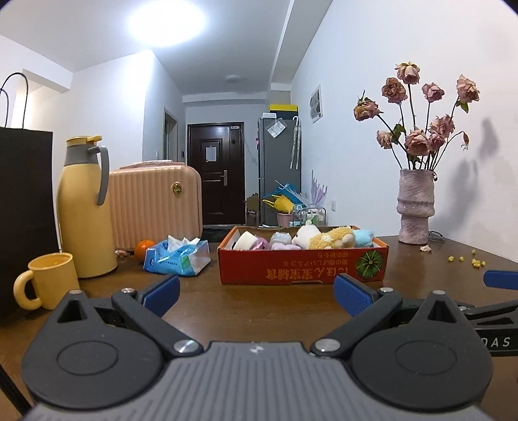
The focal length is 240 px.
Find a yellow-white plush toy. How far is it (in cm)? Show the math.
Position in the image: (340, 237)
Edges: (309, 241), (355, 236)
Span in pixels = √((355 − 309)² + (241 − 236)²) = 46 px
Physical span ≈ 9.1 cm
Distance = focal length × physical span / span in pixels = 240 × 9.1 / 46 = 47.5 cm
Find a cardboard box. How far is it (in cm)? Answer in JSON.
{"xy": [304, 266], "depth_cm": 43.0}
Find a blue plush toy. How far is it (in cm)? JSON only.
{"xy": [364, 235], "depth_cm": 48.6}
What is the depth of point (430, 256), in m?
0.54
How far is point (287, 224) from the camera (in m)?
2.81
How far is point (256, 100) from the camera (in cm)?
445.0
